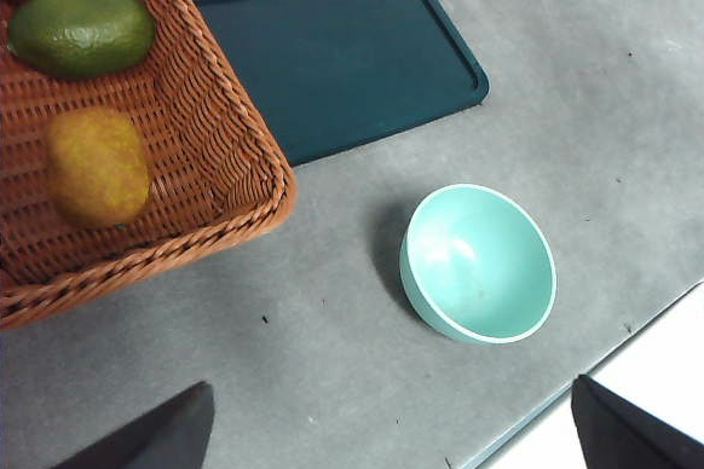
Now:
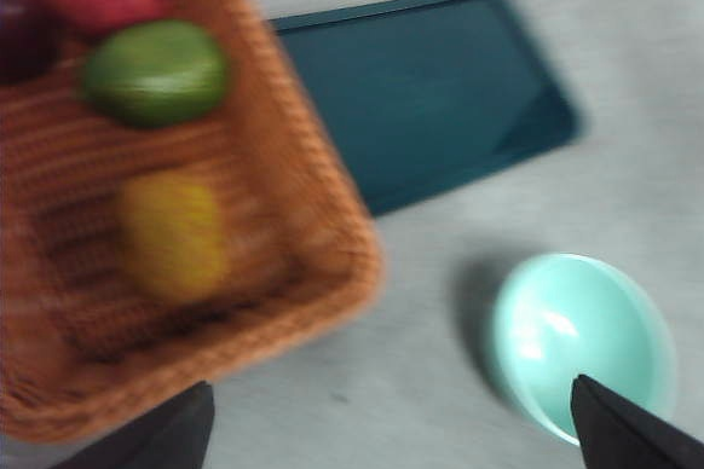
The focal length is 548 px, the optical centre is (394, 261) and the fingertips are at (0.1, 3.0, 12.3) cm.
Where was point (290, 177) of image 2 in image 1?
[211, 118]
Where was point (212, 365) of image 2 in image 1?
[134, 267]
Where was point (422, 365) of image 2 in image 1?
[340, 291]
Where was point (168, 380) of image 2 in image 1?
[90, 275]
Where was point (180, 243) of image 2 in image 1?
[104, 166]
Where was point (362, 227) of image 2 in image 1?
[277, 157]
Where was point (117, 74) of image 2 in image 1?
[45, 24]
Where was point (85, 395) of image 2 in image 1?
[14, 293]
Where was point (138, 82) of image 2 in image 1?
[65, 31]
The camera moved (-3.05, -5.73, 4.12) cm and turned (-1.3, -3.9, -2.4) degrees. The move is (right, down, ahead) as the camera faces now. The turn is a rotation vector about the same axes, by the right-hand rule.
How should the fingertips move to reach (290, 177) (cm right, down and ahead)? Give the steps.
Match in image 1: (211, 118)
Lens distortion: small
Without the rotation = (211, 118) rotated by (1.3, 3.9, 2.4) degrees = (257, 101)
Parallax in y = 101 - 177 = -76 px
Pixels from centre = 101 - 261 = -160 px
Depth = (focal length · move down - pixels from centre · move ahead) / parallax = (548 · (-5.73) - (-160) · 4.12) / (-76) = (-3140.04 - (-659.2)) / (-76) = -2480.84 / (-76) = 32.6 cm
Right of the camera = (x - centre x) · depth / focal length = (290 - 394) · 32.6 / 548 = -6.2 cm
Down from the camera = (y - centre y) · depth / focal length = (177 - 261) · 32.6 / 548 = -5.0 cm
Offset = (right, down, depth) - fingertips = (-6.2, -5.0, 32.6) - (0.1, 3.0, 12.3) = (-6.3, -8.0, 20.3) cm
Would the fingertips close on that exact spot? no
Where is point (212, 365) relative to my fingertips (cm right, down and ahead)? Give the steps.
Match in image 1: (134, 267)
Lens distortion: small
Without the rotation = (134, 267) rotated by (1.3, 3.9, 2.4) degrees = (179, 245)
Parallax in y = 245 - 365 = -120 px
Pixels from centre = 245 - 261 = -16 px
Depth = (focal length · move down - pixels from centre · move ahead) / parallax = (548 · (-5.73) - (-16) · 4.12) / (-120) = (-3140.04 - (-65.92)) / (-120) = -3074.12 / (-120) = 25.6 cm
Right of the camera = (x - centre x) · depth / focal length = (212 - 394) · 25.6 / 548 = -8.5 cm
Down from the camera = (y - centre y) · depth / focal length = (365 - 261) · 25.6 / 548 = 4.9 cm
Offset = (right, down, depth) - fingertips = (-8.5, 4.9, 25.6) - (0.1, 3.0, 12.3) = (-8.6, 1.9, 13.3) cm
Would the fingertips close on that exact spot? no
